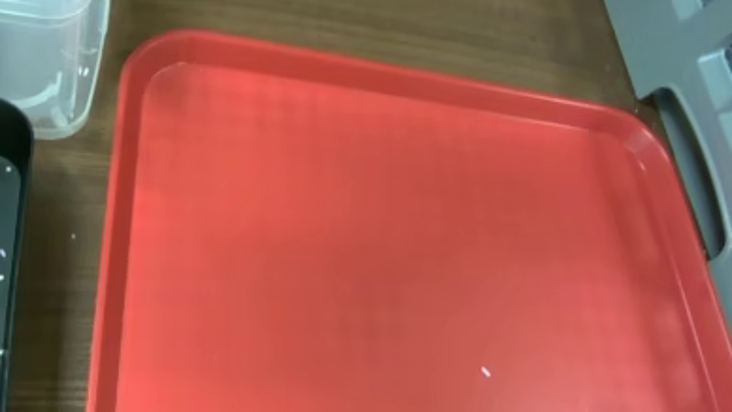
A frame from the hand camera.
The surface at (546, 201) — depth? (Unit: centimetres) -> 44.8
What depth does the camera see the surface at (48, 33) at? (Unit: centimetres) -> 31.8
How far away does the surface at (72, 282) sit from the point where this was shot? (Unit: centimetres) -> 29.8
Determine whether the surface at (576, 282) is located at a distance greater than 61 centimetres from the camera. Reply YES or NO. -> NO
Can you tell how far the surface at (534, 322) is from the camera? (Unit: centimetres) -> 39.7
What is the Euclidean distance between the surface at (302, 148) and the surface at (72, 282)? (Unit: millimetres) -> 162
